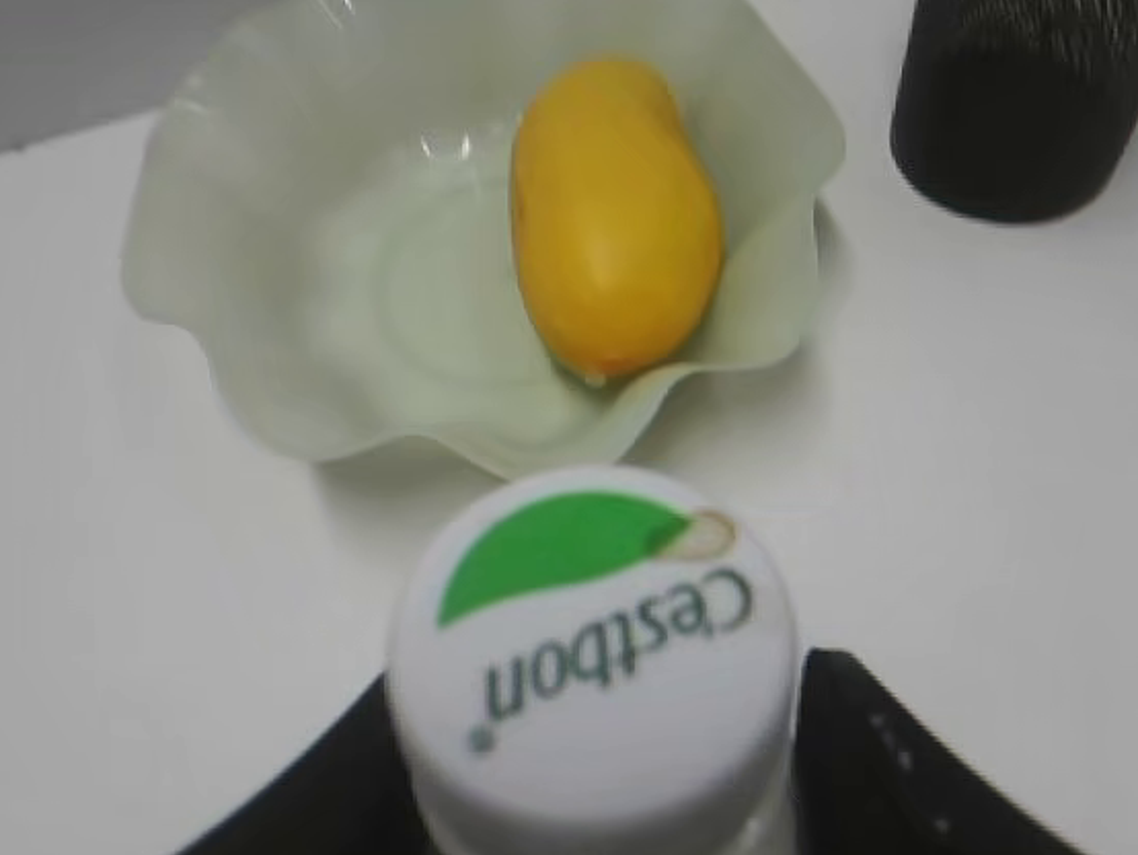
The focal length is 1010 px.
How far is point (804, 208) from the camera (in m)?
0.29
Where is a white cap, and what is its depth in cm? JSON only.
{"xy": [594, 673], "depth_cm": 7.5}
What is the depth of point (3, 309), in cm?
36.0
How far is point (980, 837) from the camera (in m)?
0.08
